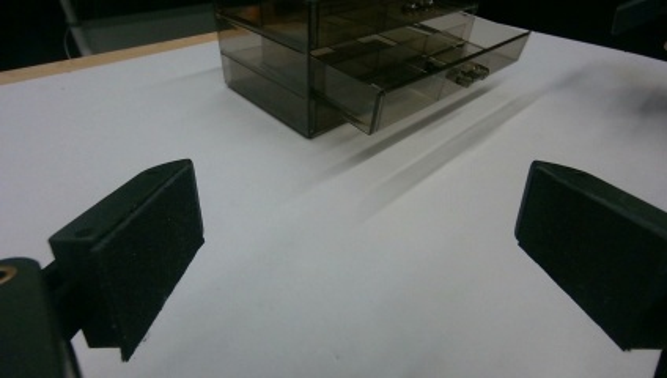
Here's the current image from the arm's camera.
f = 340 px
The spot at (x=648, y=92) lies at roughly 15.3 in from the camera.
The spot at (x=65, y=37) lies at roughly 59.3 in from the camera.
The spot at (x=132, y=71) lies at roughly 15.0 in from the camera.
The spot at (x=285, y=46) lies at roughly 10.0 in from the camera.
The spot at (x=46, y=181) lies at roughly 9.3 in from the camera.
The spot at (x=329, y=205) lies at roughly 9.0 in from the camera.
